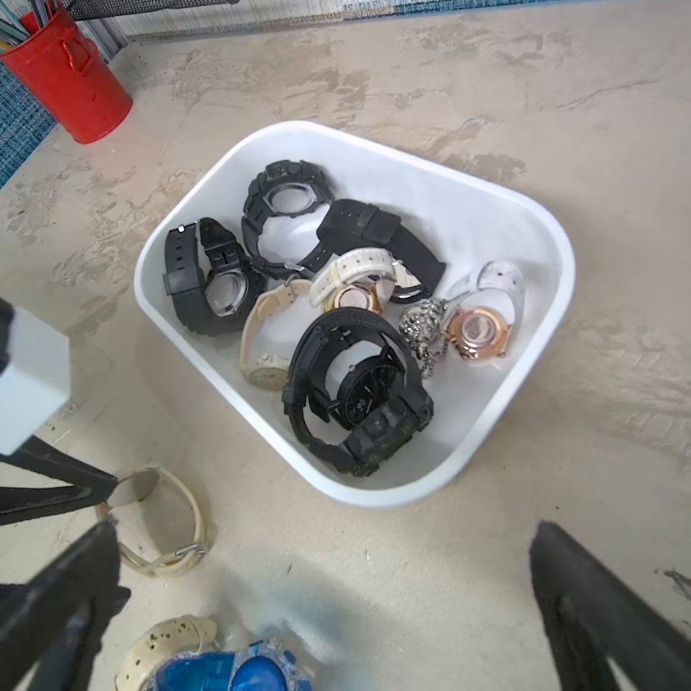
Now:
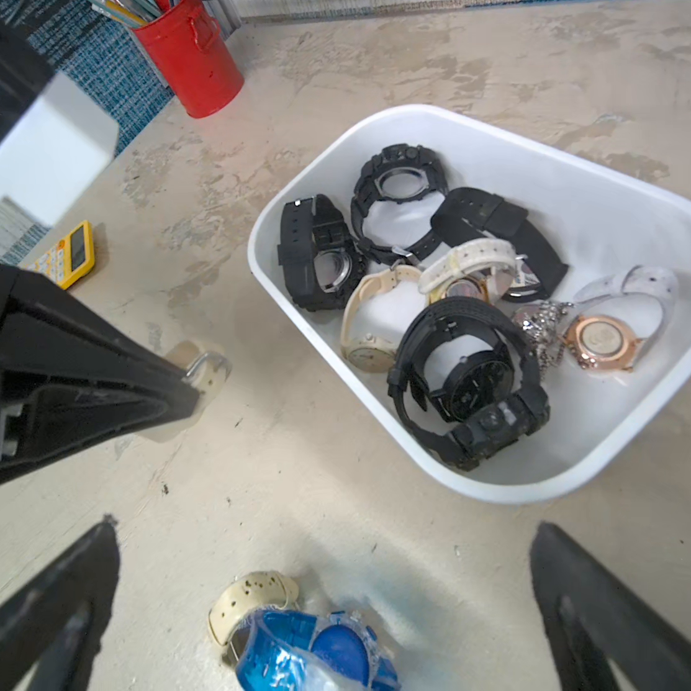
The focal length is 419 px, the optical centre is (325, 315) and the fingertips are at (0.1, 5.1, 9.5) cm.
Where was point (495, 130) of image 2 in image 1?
[365, 142]
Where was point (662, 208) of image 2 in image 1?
[508, 207]
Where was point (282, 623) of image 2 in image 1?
[198, 668]
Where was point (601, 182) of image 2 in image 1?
[459, 186]
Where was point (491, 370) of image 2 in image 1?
[381, 374]
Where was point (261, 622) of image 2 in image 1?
[168, 676]
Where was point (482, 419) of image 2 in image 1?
[368, 425]
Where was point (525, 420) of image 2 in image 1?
[407, 420]
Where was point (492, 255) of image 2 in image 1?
[368, 264]
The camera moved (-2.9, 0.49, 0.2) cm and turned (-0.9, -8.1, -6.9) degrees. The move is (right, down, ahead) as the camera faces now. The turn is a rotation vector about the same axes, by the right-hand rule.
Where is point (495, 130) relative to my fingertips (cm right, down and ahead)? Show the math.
Match in image 1: (365, 142)
Lens distortion: small
Without the rotation = (365, 142) rotated by (0.9, 8.1, 6.9) degrees = (448, 139)
Shift in x = 448 − 495 = -47 px
Pixels from centre = 448 − 325 = 123 px
Depth = (focal length × move right − pixels from centre × move ahead) ÷ shift = (419 × (-2.9) − 123 × 0.2) ÷ (-47) = (-1215.1 − 24.6) ÷ (-47) = -1239.7 ÷ (-47) = 26.4 cm
Right of the camera ≈ 10.7 cm
Down from the camera ≈ -10.9 cm
Offset = (right, down, depth) − fingertips = (10.7, -10.9, 26.4) − (0.1, 5.1, 9.5) = (10.6, -16.0, 16.9) cm
Is that point where the fingertips would close? no
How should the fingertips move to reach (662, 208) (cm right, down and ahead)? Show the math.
Match in image 1: (508, 207)
Lens distortion: small
Without the rotation = (508, 207) rotated by (0.9, 8.1, 6.9) degrees = (598, 220)
Shift in x = 598 − 662 = -64 px
Pixels from centre = 598 − 325 = 273 px
Depth = (focal length × move right − pixels from centre × move ahead) ÷ shift = (419 × (-2.9) − 273 × 0.2) ÷ (-64) = (-1215.1 − 54.6) ÷ (-64) = -1269.7 ÷ (-64) = 19.8 cm
Right of the camera ≈ 15.9 cm
Down from the camera ≈ -4.7 cm
Offset = (right, down, depth) − fingertips = (15.9, -4.7, 19.8) − (0.1, 5.1, 9.5) = (15.8, -9.8, 10.3) cm
Is that point where the fingertips would close? no
